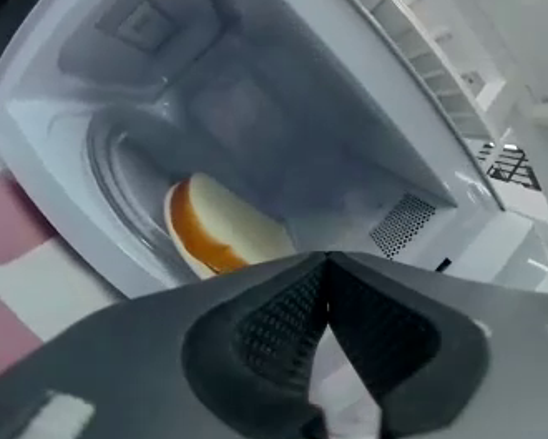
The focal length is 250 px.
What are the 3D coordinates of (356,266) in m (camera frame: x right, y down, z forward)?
(0.032, 0.020, 0.100)

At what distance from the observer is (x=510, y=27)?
1.02 meters

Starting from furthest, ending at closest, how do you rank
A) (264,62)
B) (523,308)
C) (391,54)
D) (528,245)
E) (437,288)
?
(264,62) → (528,245) → (391,54) → (437,288) → (523,308)

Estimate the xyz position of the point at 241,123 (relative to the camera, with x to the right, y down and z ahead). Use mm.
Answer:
(-53, -140, 363)

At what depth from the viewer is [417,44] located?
993mm

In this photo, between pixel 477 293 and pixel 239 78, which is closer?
pixel 477 293

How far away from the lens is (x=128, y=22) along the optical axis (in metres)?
0.18

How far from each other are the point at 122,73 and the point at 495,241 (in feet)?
1.29

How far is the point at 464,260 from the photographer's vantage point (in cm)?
16.3

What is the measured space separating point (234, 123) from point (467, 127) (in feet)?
5.48

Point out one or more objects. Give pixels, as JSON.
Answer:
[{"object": "food", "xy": [218, 220]}]

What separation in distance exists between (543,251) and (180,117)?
458 mm

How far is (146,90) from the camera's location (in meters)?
0.31

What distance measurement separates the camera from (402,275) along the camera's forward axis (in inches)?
3.36

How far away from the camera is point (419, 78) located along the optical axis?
113 millimetres

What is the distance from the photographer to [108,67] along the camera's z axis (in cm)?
21.1

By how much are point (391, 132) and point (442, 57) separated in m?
1.39

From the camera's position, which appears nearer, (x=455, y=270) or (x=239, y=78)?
(x=455, y=270)
